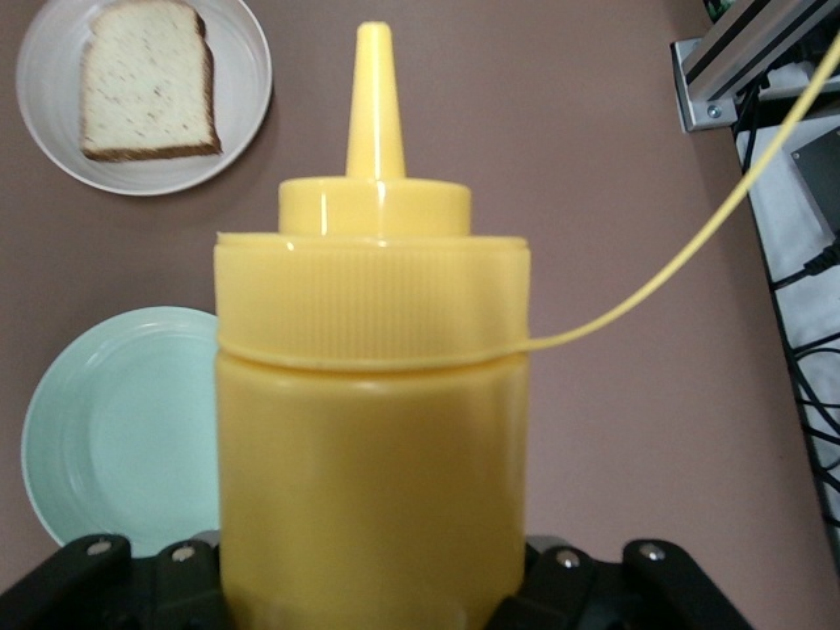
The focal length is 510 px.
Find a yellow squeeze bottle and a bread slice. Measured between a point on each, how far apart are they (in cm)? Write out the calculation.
Yellow squeeze bottle: pixel (372, 423), depth ≈ 7.3 cm
Bread slice: pixel (147, 59), depth ≈ 41.6 cm
Difference across the image ≈ 31.8 cm
Depth difference = 41.6 - 7.3 = 34.3 cm
Straight-line distance = √(difference across the image² + depth difference²) = √(31.8² + 34.3²) = 46.8 cm
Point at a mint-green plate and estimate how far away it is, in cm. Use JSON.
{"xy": [118, 449], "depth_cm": 38.7}
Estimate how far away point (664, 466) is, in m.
0.408
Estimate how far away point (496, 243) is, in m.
0.081
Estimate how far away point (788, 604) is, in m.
0.398
